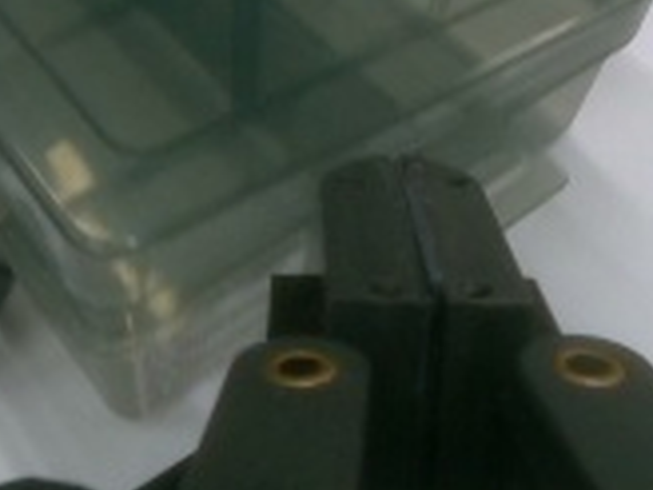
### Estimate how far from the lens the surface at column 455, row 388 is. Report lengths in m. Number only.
0.080

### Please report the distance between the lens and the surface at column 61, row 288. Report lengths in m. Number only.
0.133

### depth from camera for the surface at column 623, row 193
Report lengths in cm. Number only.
20.2

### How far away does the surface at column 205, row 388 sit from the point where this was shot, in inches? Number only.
6.4

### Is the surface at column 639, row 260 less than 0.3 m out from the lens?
Yes.

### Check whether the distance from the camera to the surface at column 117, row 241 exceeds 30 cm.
No.

